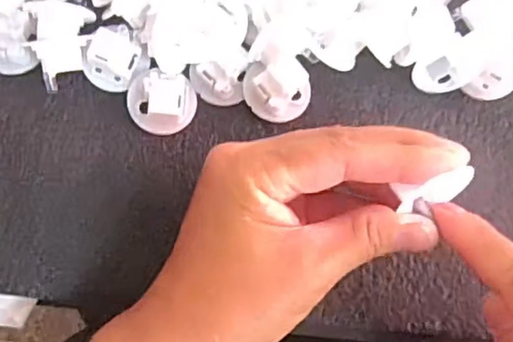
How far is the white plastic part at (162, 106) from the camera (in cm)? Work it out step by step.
Edge pixels: (126, 101), (197, 101)
True size ≈ 3.4 cm
Size in pixels = 197 - 126 = 71 px
Focal length ≈ 600 px
Depth = focal length * true size / size in pixels = 600 * 3.4 / 71 = 28.7 cm
